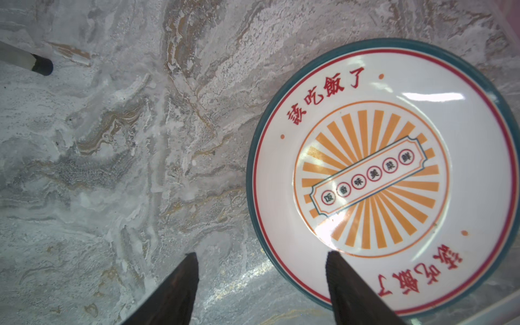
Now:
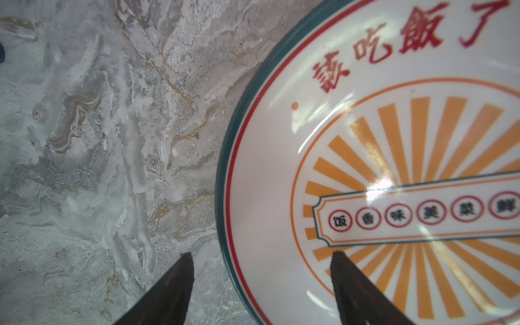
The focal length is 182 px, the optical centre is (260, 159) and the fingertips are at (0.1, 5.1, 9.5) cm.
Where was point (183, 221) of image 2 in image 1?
[191, 216]
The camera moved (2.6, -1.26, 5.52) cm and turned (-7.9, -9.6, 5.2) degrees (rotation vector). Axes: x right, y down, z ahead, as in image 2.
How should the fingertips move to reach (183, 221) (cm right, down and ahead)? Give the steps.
In image 1: (191, 216)
Lens distortion: small
Without the rotation = (191, 216) rotated by (7.9, 9.6, -5.2) degrees = (230, 192)
Disparity in x = 230 − 183 = 47 px
Pixels from centre = 230 − 260 = -30 px
Depth = (focal length × move right − pixels from centre × move ahead) / disparity = (182 × 2.6 − (-30) × 5.52) / 47 = (473.2 − (-165.6)) / 47 = 638.8 / 47 = 13.6 cm
Right of the camera ≈ -5.7 cm
Down from the camera ≈ 4.3 cm
Offset = (right, down, depth) − fingertips = (-5.7, 4.3, 13.6) − (0.1, 5.1, 9.5) = (-5.8, -0.8, 4.1) cm
Between the fingers? no
